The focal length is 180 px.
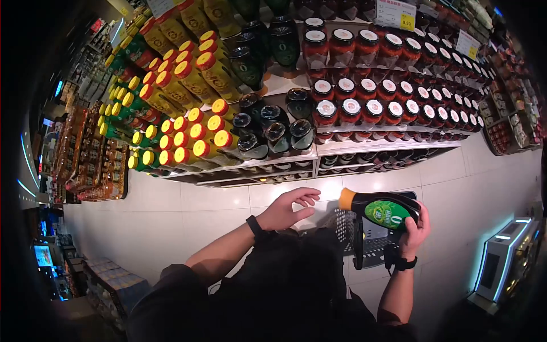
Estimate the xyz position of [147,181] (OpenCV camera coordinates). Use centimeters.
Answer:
(-186.0, 5.5, 179.8)

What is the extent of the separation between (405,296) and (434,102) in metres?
0.65

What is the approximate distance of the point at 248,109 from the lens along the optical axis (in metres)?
0.55

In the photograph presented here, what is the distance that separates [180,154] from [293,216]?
16.93 inches

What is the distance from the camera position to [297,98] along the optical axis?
0.49 metres

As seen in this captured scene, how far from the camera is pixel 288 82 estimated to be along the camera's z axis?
551mm

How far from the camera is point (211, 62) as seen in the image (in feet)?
1.21

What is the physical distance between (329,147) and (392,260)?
463 millimetres

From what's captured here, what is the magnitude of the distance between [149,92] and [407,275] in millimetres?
930

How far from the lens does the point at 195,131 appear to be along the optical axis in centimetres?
50.7

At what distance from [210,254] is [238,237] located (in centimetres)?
7.9

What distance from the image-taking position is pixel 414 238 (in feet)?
0.98

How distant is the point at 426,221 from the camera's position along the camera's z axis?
30.7 cm

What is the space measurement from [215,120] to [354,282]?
1.65m

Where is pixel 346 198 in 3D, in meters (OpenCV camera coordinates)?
(0.142, 0.053, 0.412)

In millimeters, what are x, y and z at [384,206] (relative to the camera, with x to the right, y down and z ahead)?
(215, 66, 349)

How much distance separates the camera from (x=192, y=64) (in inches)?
15.80

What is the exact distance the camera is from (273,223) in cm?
38.4
